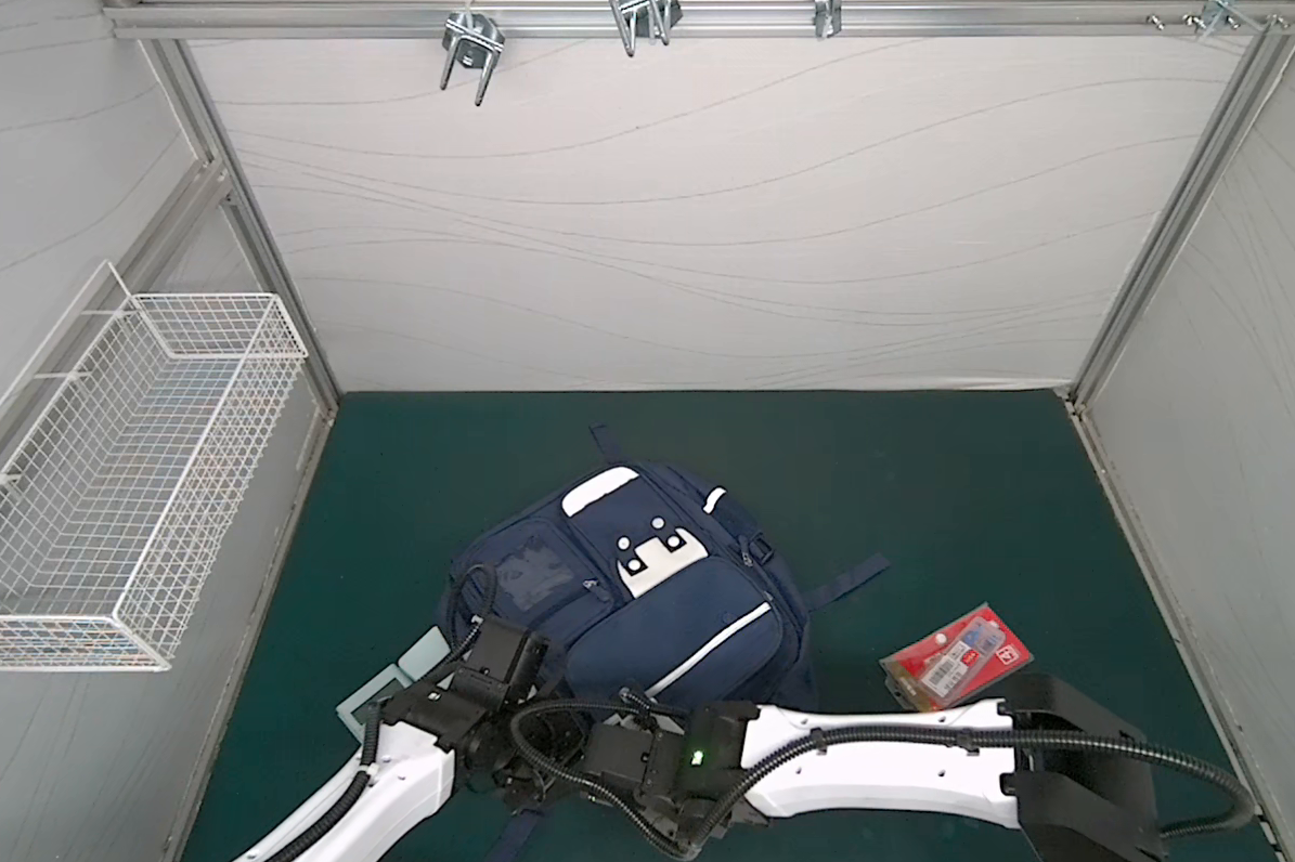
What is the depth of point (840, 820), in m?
0.515
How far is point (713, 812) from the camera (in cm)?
53.5
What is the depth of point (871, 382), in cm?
122.4
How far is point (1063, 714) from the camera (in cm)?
46.5
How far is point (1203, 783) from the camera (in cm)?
41.6
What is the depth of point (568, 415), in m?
1.229
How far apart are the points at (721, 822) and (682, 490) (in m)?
0.580
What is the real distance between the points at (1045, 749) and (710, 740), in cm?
22.2
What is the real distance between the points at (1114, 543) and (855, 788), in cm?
76.2
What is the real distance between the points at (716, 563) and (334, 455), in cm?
61.9
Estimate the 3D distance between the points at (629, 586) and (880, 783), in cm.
49.5
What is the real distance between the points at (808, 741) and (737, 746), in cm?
6.2
